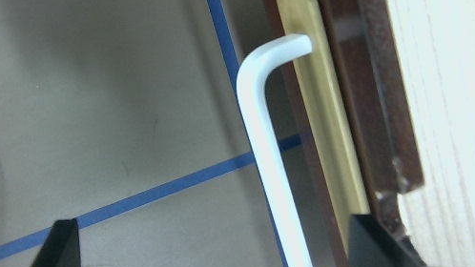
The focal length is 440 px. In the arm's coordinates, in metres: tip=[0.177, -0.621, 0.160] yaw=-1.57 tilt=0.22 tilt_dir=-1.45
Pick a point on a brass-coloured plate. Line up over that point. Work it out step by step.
Brass-coloured plate: at (298, 4)
Going straight down, the gripper lands at: (144, 127)
Error right in the picture ~ 0.051 m
Error up in the picture ~ 0.082 m
Picture right, in the arm's axes = (cos(yaw), sin(yaw)) = (cos(-1.57), sin(-1.57)) = (0.001, -1.000)
Picture up, in the arm's axes = (-sin(yaw), cos(yaw)) = (1.000, 0.001)
Move = error right * picture right + error up * picture up = 0.051 * (0.001, -1.000) + 0.082 * (1.000, 0.001) = (0.082, -0.051) m
Goal = tip + move = (0.177, -0.621) + (0.082, -0.051) = (0.259, -0.672) m
Length of the move = sqrt(0.082**2 + (-0.051)**2) = 0.097 m
Lined up already (within 0.02 m)? 0.097 >= 0.02, so no
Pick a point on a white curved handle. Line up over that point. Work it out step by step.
White curved handle: at (286, 48)
Going straight down, the gripper lands at: (144, 127)
Error right in the picture ~ 0.042 m
Error up in the picture ~ 0.063 m
Picture right, in the arm's axes = (cos(yaw), sin(yaw)) = (cos(-1.57), sin(-1.57)) = (0.001, -1.000)
Picture up, in the arm's axes = (-sin(yaw), cos(yaw)) = (1.000, 0.001)
Move = error right * picture right + error up * picture up = 0.042 * (0.001, -1.000) + 0.063 * (1.000, 0.001) = (0.063, -0.042) m
Goal = tip + move = (0.177, -0.621) + (0.063, -0.042) = (0.240, -0.663) m
Length of the move = sqrt(0.063**2 + (-0.042)**2) = 0.076 m
Lined up already (within 0.02 m)? 0.076 >= 0.02, so no
